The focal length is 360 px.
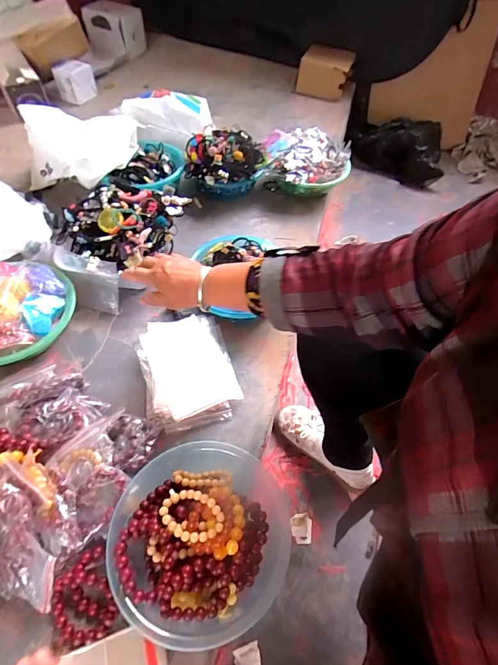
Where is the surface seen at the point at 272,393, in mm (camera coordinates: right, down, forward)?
(44, 115, 684)

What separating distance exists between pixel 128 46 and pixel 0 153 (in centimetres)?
86.8

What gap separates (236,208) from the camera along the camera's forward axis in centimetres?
99.7

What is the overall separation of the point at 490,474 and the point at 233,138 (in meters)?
0.922

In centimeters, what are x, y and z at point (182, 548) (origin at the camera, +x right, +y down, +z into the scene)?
(-8.6, 28.1, 47.6)

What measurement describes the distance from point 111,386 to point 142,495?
23.2 centimetres

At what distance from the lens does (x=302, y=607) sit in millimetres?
648

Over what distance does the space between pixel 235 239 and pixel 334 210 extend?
684 millimetres

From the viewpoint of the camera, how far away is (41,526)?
1.630 ft

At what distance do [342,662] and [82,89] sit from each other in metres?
1.763

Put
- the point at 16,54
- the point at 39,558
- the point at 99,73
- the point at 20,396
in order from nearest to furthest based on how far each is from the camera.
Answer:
the point at 39,558, the point at 20,396, the point at 16,54, the point at 99,73

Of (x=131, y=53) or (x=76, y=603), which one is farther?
(x=131, y=53)

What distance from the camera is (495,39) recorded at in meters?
1.348

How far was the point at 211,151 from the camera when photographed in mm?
897

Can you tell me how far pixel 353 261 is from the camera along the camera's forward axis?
399mm

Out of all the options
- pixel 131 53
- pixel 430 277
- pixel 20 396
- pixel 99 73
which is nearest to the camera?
pixel 430 277

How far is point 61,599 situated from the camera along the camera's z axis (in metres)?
0.484

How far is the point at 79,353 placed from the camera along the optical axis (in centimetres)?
71.5

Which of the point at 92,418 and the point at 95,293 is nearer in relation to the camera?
the point at 92,418

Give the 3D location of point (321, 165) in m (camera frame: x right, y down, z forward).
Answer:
(0.194, -0.443, 0.956)

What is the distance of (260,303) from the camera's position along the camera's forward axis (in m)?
0.462

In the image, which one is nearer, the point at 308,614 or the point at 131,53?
the point at 308,614

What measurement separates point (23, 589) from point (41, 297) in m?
0.451
